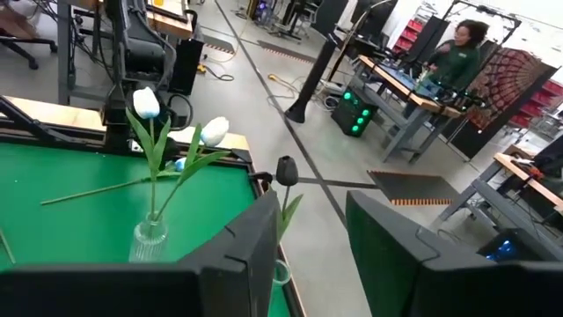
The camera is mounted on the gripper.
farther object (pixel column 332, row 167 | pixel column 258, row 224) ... Pixel column 332, row 167
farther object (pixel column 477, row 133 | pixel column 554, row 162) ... Pixel column 477, row 133
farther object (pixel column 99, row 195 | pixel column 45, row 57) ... Pixel column 45, row 57
